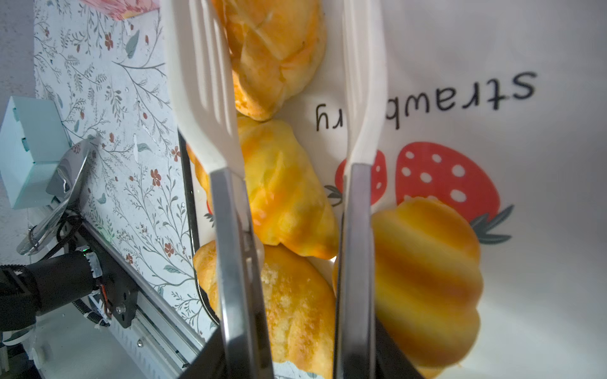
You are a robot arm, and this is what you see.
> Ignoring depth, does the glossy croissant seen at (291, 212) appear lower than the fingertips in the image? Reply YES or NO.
NO
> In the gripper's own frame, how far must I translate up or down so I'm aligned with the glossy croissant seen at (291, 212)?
up 0.021 metres
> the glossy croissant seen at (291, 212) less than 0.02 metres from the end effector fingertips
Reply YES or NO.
NO
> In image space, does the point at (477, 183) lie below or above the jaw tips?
above
